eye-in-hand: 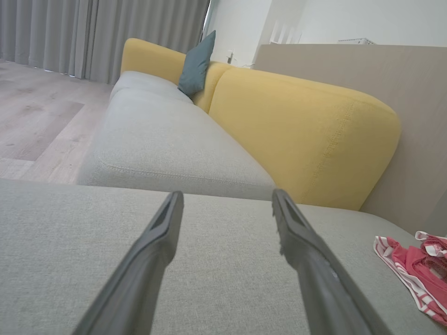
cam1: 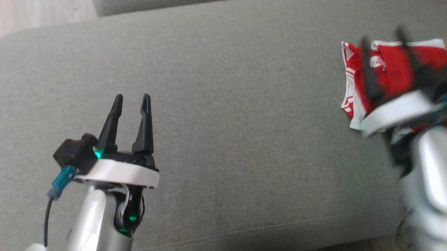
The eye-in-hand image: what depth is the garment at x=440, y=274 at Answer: 33.7 cm
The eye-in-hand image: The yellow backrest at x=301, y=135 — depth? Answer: 74.1 cm
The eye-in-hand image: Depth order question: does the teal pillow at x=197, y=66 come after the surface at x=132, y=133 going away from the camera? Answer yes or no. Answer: Yes
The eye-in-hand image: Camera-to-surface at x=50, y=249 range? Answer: 23.4 cm
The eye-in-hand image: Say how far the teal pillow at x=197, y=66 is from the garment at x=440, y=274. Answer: 179.5 cm
